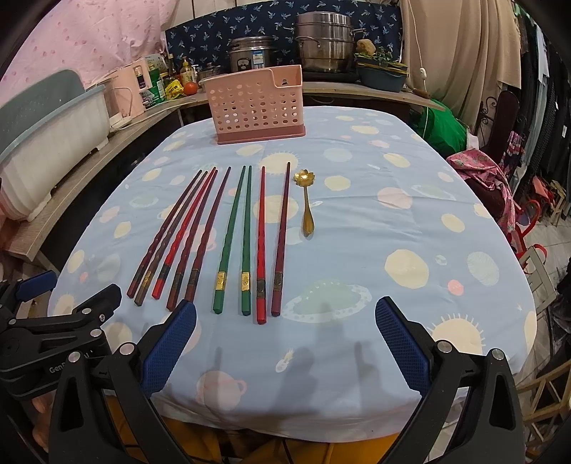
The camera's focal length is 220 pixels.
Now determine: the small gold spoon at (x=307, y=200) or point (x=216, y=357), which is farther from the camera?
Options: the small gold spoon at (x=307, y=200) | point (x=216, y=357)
the small gold spoon at (x=307, y=200)
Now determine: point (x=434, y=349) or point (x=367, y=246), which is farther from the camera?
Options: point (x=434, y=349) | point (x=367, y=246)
point (x=367, y=246)
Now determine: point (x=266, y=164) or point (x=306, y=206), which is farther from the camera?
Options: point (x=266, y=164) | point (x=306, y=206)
point (x=266, y=164)
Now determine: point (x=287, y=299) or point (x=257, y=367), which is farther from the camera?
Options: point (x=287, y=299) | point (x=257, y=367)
point (x=287, y=299)
